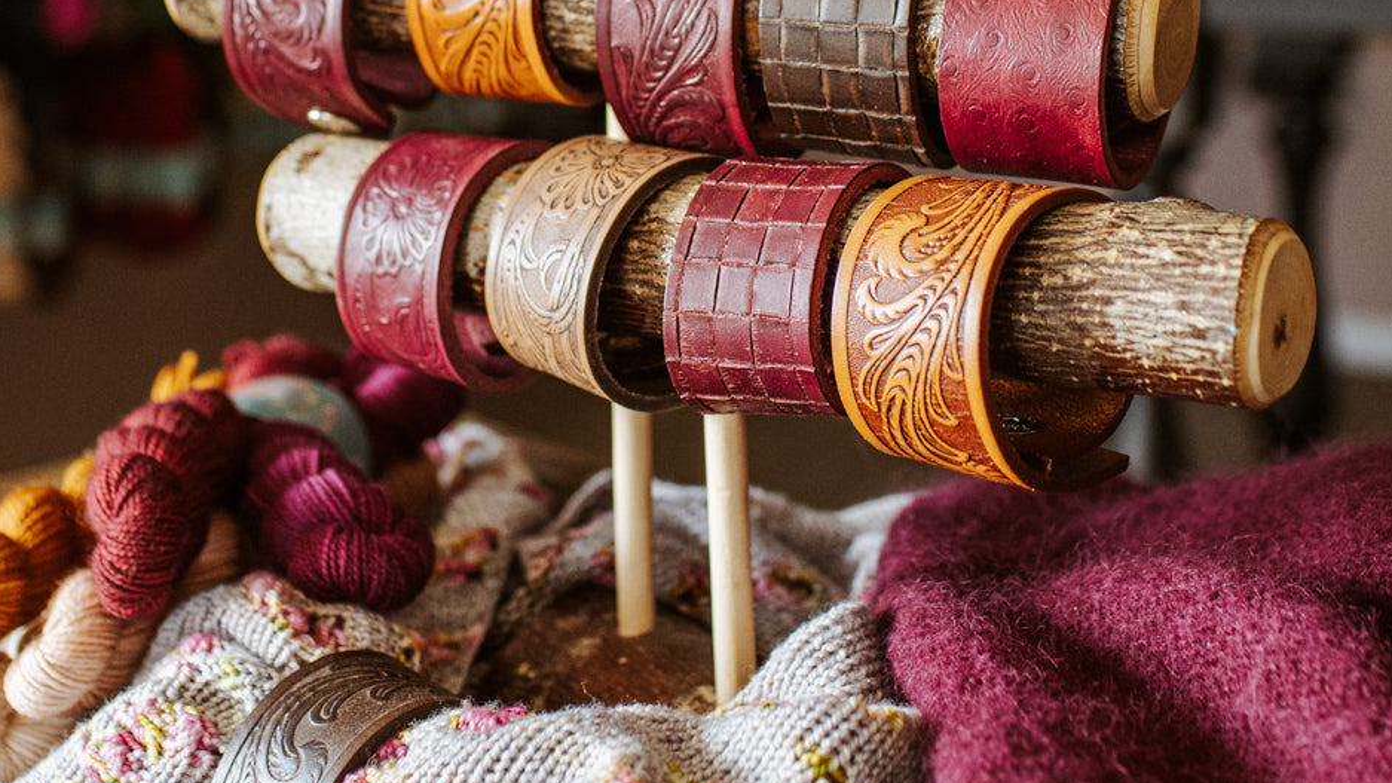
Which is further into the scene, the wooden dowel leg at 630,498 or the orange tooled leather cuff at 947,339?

The wooden dowel leg

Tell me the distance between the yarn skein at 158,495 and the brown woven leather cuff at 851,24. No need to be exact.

~22 centimeters

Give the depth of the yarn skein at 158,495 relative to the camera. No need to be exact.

~69 centimeters

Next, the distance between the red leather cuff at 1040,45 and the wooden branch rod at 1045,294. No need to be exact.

~6 centimeters

